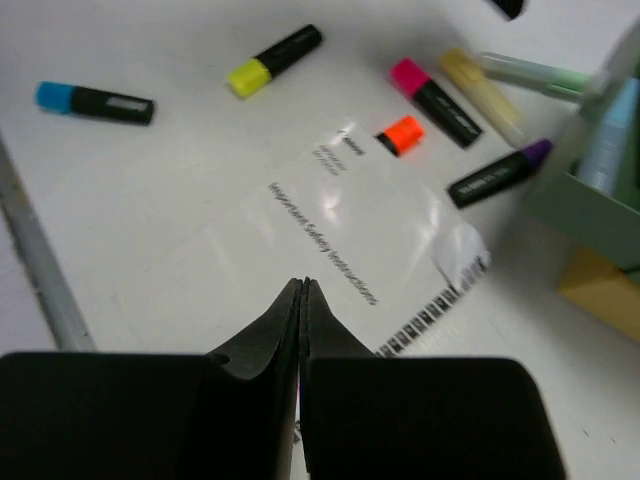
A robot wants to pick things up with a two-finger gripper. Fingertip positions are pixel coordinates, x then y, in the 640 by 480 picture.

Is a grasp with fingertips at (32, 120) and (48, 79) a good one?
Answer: No

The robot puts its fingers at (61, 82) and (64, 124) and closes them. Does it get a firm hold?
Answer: Yes

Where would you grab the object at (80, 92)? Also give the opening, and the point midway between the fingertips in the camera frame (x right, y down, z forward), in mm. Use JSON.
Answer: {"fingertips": [[91, 128], [106, 86]], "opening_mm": 46, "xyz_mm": [-210, -131, 367]}

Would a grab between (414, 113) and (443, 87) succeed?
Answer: Yes

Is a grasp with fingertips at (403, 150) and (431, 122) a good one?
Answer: No

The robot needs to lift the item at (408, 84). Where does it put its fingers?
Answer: [[419, 119], [451, 91]]

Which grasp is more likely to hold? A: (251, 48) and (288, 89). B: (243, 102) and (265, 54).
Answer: A

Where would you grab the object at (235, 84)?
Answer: [[263, 48], [292, 77]]

